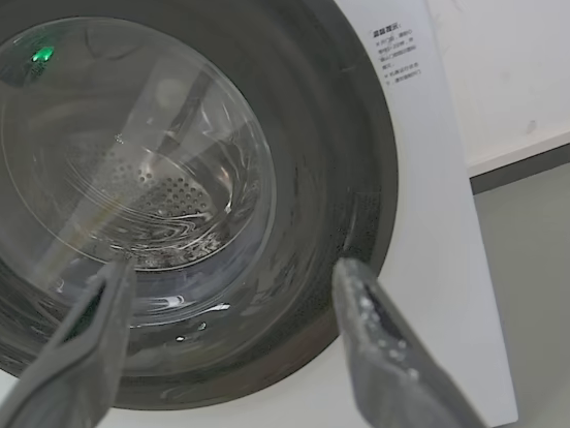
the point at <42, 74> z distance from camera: 43.1 cm
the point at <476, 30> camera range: 98.2 cm
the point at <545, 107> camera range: 105.6 cm
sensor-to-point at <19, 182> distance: 48.2 cm
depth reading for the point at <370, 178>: 42.1 cm
